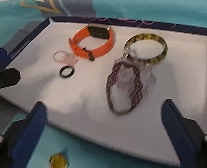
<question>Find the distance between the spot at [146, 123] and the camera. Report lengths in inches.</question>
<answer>Approximately 7.1 in.</answer>
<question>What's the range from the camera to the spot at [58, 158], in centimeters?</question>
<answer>Depth: 16.7 cm.</answer>
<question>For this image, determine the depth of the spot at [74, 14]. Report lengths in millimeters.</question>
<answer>It's 377 mm away.</answer>
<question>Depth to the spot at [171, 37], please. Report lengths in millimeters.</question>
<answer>Around 242 mm.</answer>
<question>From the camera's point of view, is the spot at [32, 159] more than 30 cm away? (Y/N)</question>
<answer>N</answer>
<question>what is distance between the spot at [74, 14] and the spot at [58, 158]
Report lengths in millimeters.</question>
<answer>About 312 mm apart.</answer>
